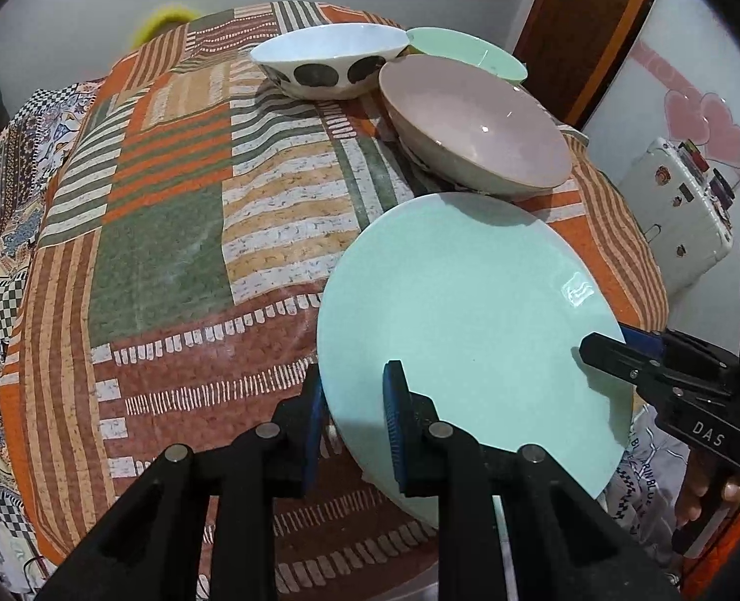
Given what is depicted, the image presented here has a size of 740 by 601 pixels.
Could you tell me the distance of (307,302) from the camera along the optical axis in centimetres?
16.3

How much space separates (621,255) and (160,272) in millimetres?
392

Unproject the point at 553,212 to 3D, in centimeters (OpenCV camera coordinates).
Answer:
(15.6, -7.3, 21.9)

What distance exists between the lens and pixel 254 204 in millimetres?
179

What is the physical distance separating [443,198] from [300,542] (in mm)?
207

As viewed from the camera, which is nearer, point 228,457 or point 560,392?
point 228,457

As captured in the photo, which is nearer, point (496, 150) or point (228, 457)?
point (228, 457)

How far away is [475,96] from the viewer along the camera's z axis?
21.8cm

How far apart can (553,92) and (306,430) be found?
2253mm

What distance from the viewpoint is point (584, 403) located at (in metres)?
0.138

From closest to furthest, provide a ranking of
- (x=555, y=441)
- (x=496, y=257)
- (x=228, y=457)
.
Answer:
1. (x=228, y=457)
2. (x=555, y=441)
3. (x=496, y=257)

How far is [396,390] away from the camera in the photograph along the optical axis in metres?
0.100

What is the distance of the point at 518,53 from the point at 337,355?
245.7 centimetres

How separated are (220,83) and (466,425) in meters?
0.365

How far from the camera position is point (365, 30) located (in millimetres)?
225

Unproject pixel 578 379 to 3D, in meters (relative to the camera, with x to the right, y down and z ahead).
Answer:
(0.123, 0.047, 0.147)

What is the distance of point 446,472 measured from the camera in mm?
64

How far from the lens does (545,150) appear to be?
196 millimetres

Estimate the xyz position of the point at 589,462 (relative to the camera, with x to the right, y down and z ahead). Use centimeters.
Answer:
(11.8, 8.7, 11.7)

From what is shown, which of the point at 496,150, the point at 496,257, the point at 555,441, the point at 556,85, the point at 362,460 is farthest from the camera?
the point at 556,85

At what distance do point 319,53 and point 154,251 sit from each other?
0.822 ft

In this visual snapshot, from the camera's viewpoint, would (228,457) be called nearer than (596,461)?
Yes

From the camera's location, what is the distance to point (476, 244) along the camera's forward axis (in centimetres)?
17.4
